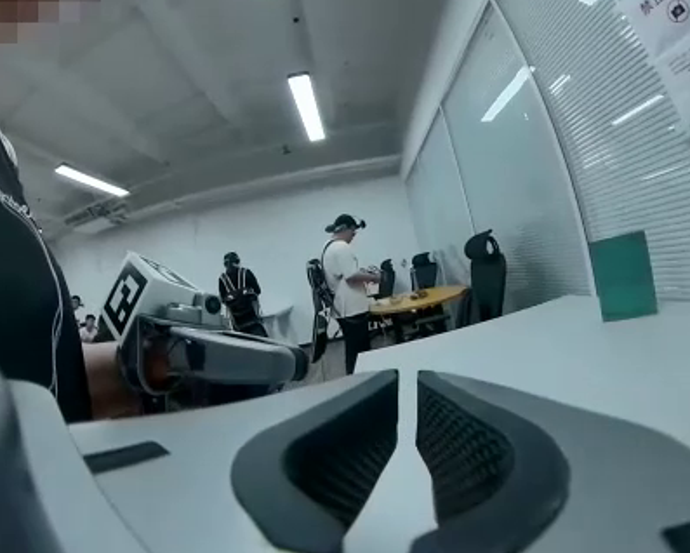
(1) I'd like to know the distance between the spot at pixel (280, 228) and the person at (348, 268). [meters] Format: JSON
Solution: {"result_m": 2.582}
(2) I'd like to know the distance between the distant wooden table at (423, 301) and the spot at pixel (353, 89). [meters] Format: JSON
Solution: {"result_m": 3.156}
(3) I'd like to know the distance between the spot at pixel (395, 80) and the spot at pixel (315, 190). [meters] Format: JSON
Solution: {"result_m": 2.265}
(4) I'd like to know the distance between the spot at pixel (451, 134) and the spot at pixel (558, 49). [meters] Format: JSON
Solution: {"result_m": 1.450}
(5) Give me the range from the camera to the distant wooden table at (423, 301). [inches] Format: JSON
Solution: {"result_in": 87.6}
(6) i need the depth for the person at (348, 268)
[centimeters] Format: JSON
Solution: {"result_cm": 243.1}
